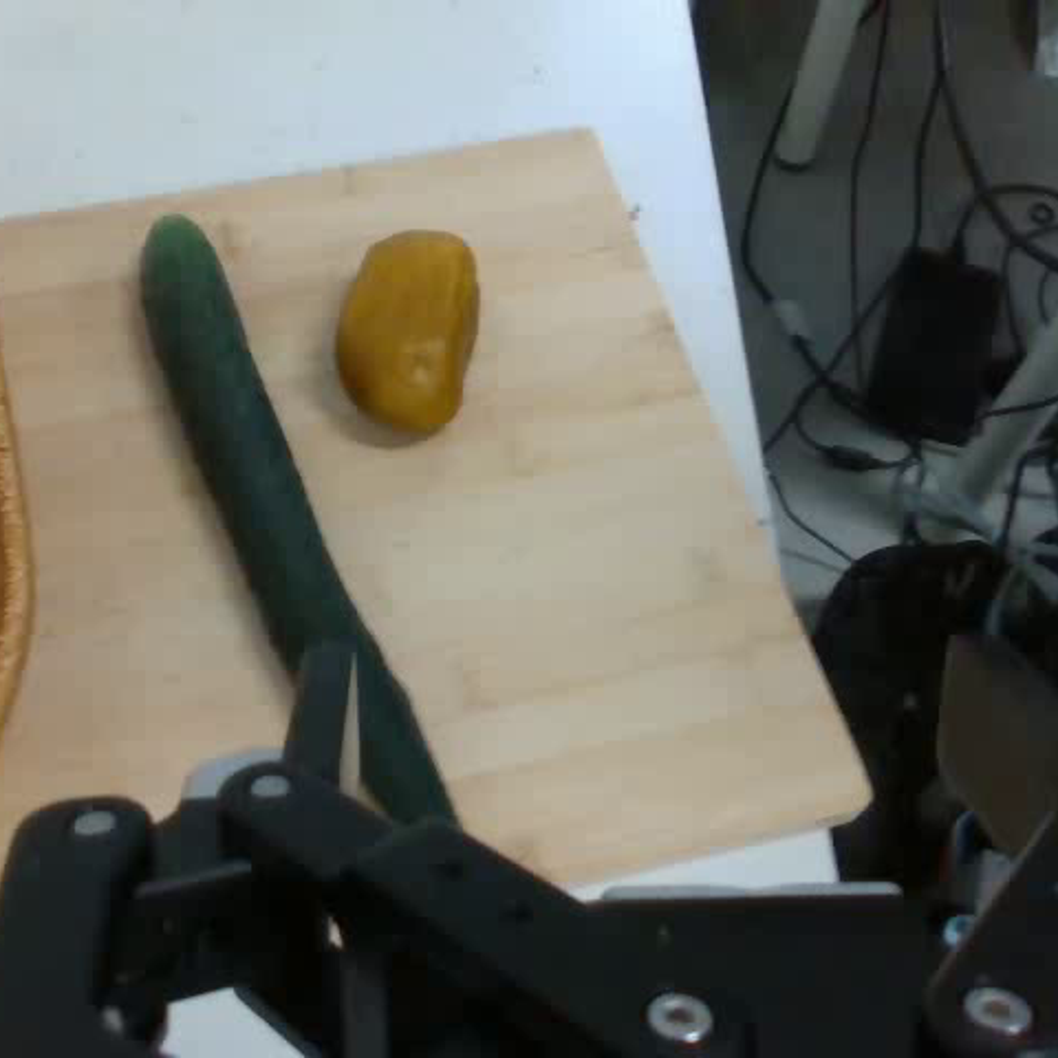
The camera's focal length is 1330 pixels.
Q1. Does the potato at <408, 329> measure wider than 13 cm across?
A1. No

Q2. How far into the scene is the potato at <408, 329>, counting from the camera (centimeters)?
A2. The potato at <408, 329> sits about 54.2 cm away.

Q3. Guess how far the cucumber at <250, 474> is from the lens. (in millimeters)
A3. The camera is 521 mm from the cucumber at <250, 474>.

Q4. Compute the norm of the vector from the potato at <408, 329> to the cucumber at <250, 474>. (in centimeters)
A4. I get 8.9 cm.

